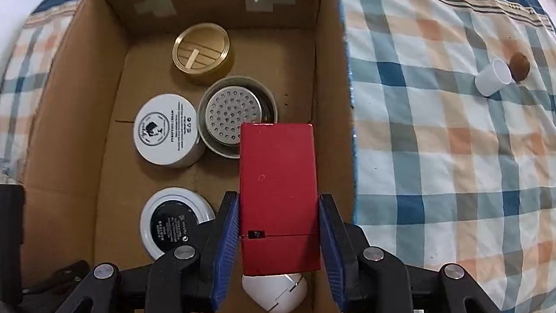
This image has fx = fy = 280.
If the image is read out row by row starting from the top, is the white cream jar reached after the black-and-white compact? Answer: No.
Which thirds line would the black-and-white compact have to cross the centre of the frame to reach: left or right? Answer: Right.
Suppose a sheet of paper hides the photo's right half. Would most of the black-and-white compact be hidden? Answer: No.
Is the horizontal gap from the cardboard box near (102, 77) to the left edge bigger than half the image width? Answer: No.
Mirror this picture across its horizontal midline: is the small white cup near (493, 78) now left or right of centre? Answer: Right.
After rotating the image 180 degrees, would the perforated metal cup near (237, 113) be shown lower than the black-and-white compact? Answer: Yes.
